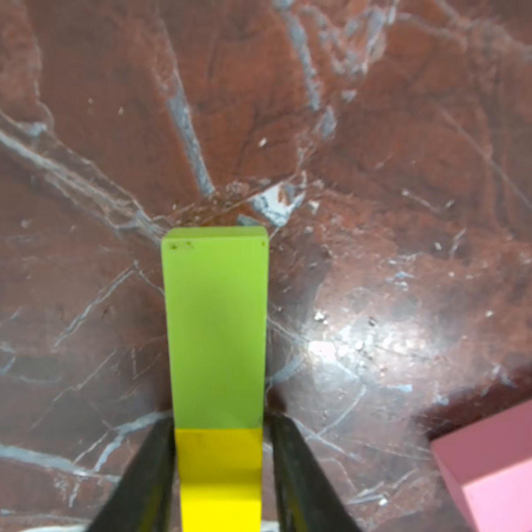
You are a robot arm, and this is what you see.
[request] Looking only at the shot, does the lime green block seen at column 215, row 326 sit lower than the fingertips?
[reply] No
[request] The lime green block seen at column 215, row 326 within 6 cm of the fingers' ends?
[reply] Yes
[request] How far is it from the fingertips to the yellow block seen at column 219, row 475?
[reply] ~1.2 cm
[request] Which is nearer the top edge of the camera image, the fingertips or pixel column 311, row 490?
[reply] The fingertips
